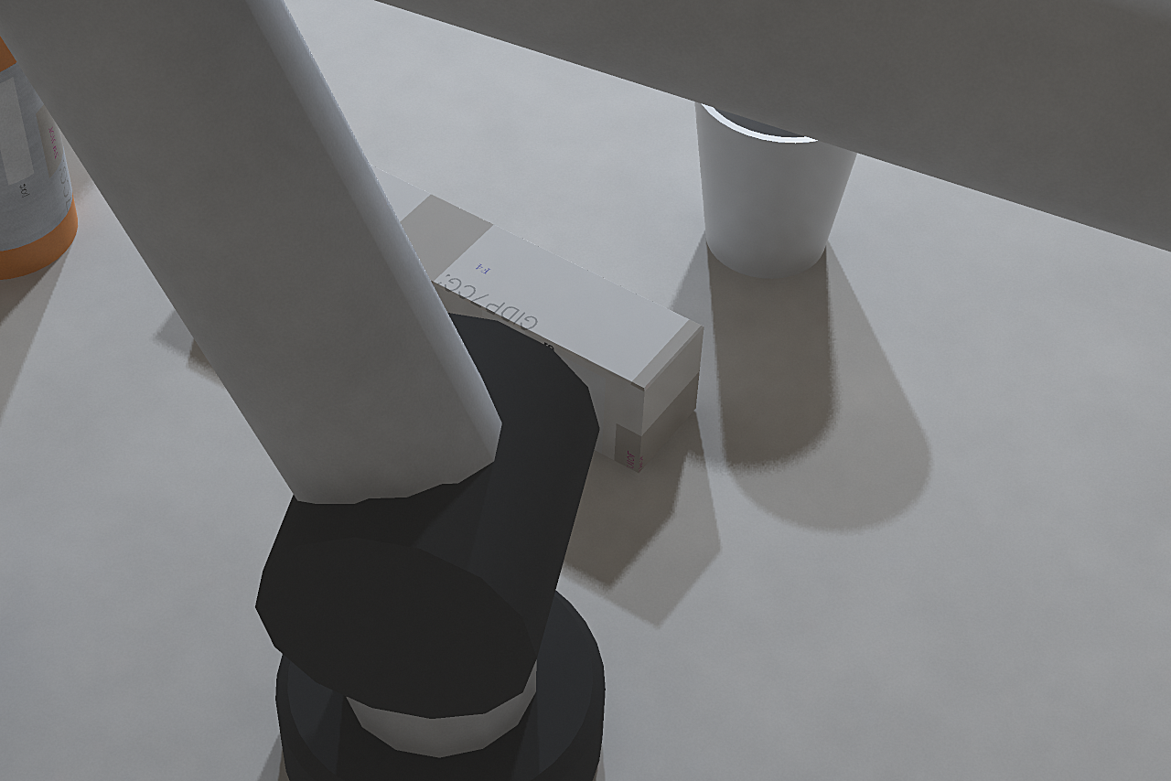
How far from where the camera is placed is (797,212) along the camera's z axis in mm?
787

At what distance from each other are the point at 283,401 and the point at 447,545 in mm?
57

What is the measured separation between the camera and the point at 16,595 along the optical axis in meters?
0.702

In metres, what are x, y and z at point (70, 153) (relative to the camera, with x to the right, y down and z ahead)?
(-0.213, -0.098, 0.858)

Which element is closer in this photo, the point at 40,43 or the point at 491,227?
the point at 40,43

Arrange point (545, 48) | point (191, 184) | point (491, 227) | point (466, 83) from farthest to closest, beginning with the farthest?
point (466, 83) → point (491, 227) → point (191, 184) → point (545, 48)

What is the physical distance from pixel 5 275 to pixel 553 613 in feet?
0.932

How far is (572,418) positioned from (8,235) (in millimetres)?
306

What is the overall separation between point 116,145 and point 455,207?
315mm

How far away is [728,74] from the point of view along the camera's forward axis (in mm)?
421

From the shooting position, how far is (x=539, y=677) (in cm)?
64.3

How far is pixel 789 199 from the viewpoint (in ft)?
2.560

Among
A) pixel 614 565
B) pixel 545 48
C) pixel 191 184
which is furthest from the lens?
pixel 614 565

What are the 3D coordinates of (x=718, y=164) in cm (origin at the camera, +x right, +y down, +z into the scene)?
(5.0, -8.5, 78.0)

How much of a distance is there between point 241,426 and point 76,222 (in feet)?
0.427

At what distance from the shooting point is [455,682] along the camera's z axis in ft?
1.865

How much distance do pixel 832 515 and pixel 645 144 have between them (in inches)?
8.30

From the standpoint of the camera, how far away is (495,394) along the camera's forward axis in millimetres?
569

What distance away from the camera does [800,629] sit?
27.63 inches

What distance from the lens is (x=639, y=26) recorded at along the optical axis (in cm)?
41.5

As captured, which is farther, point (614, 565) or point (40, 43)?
point (614, 565)

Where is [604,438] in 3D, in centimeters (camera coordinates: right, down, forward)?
(0.7, 1.7, 74.6)

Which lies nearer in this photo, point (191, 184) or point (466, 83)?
point (191, 184)
